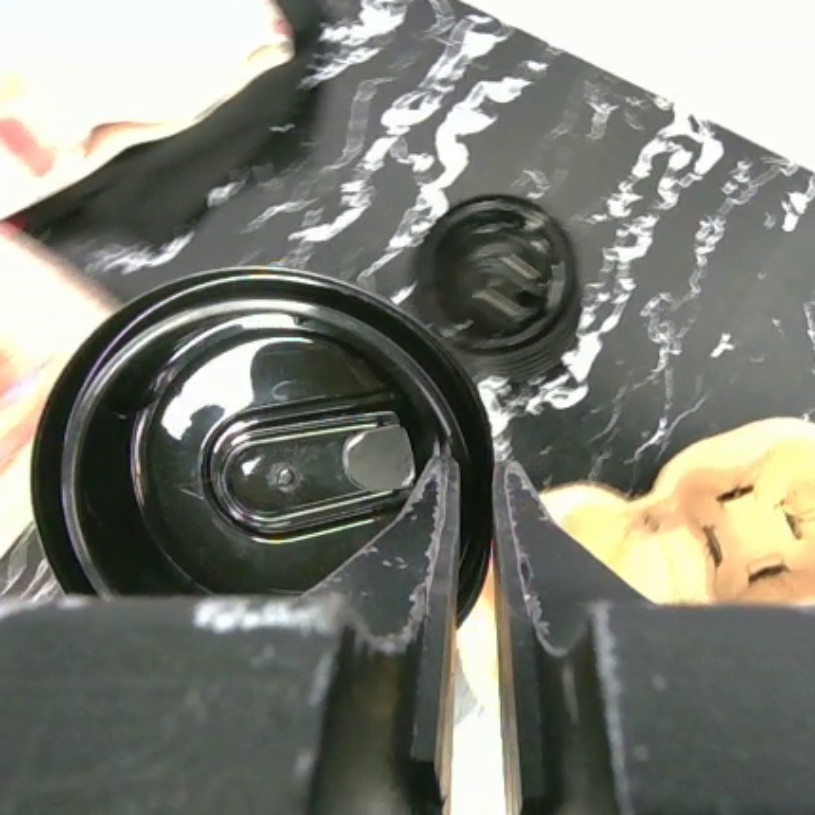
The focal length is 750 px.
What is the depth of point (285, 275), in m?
0.138
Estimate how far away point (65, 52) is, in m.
0.488
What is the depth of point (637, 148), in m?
0.488
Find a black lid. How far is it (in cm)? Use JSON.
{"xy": [247, 419], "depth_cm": 15.2}
